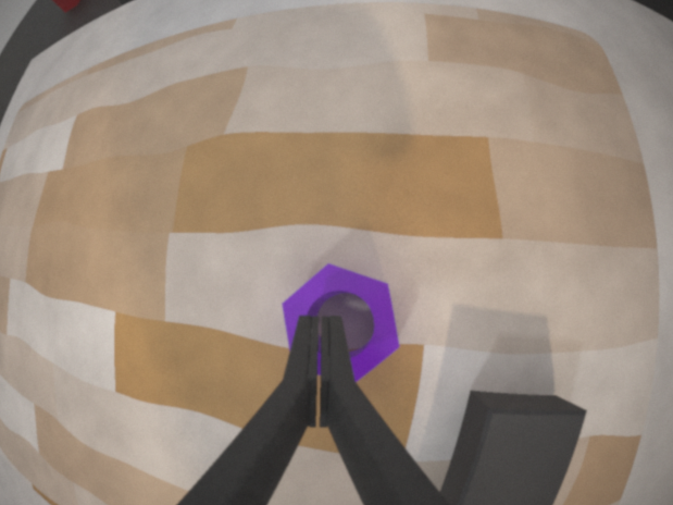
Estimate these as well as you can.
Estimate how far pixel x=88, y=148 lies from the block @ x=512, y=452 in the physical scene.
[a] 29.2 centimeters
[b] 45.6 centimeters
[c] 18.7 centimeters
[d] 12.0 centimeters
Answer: a
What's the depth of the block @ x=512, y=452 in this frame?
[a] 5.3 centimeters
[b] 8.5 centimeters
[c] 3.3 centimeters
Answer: b
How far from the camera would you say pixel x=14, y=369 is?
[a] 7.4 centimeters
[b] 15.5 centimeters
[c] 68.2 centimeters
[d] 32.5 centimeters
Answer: b
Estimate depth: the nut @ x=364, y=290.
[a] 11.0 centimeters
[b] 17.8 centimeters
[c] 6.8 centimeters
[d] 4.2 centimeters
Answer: a
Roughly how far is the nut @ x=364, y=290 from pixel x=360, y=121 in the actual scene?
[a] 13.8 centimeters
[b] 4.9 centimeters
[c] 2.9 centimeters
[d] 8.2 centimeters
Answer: d
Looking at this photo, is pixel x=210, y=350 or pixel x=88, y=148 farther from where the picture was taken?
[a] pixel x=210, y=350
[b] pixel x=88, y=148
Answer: b
